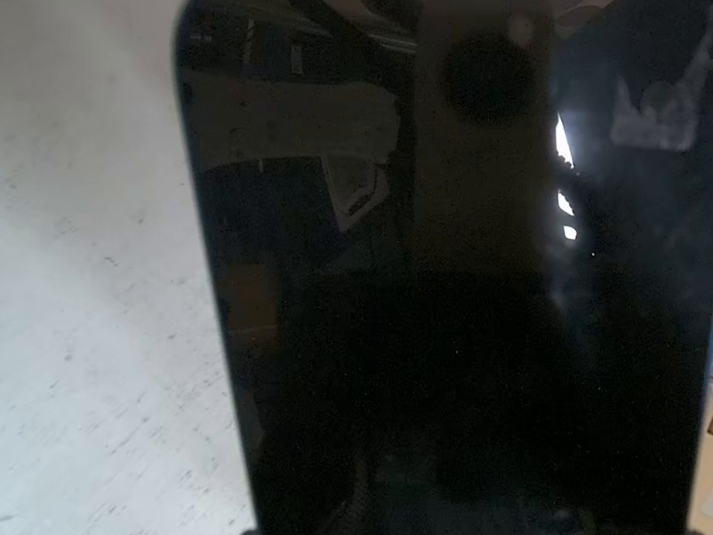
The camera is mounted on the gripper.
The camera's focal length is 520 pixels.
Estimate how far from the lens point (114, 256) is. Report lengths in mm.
Around 162 mm.
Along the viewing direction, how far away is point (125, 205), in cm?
Around 15.9 cm.
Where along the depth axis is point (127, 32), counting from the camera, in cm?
Around 14.7 cm.
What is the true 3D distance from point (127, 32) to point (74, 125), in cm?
Around 2.5 cm.
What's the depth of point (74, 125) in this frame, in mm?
Around 147 mm.
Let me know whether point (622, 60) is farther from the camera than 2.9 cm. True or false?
True.
